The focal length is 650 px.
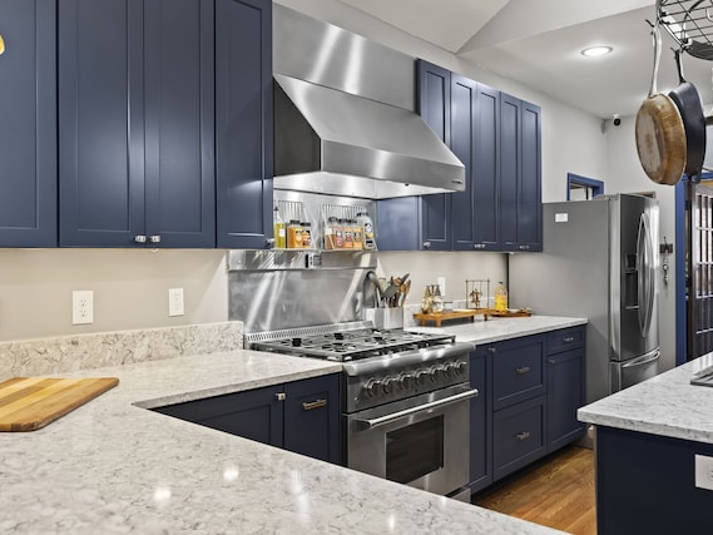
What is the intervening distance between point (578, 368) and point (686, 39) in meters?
3.06

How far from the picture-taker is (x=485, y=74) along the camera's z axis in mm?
4890

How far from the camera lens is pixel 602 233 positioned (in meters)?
4.49

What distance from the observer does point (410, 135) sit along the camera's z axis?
11.2 ft

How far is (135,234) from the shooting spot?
233 centimetres

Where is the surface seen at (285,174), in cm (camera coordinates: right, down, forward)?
(-31, -41, 284)

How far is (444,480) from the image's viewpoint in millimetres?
3176

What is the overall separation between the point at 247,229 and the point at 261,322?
0.64m

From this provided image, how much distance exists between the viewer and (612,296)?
14.6 ft

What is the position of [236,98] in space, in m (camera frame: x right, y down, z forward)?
(-0.50, -0.70, 2.68)

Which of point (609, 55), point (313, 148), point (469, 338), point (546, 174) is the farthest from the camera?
point (546, 174)

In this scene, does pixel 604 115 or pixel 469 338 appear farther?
pixel 604 115

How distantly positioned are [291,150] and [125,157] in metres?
0.75

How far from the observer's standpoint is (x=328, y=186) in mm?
3341

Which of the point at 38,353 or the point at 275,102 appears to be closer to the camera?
the point at 38,353

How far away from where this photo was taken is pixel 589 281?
4557 mm

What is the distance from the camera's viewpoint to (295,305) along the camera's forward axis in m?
3.37

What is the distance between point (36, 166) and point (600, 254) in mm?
3641

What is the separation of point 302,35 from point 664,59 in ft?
9.26

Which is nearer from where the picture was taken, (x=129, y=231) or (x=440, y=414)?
(x=129, y=231)

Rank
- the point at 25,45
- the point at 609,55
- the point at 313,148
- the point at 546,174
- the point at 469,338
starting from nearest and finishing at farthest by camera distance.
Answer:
the point at 25,45 < the point at 313,148 < the point at 469,338 < the point at 609,55 < the point at 546,174

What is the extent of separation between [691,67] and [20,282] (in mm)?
4575

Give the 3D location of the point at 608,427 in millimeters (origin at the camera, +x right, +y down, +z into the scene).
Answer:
(696, 443, 1805)
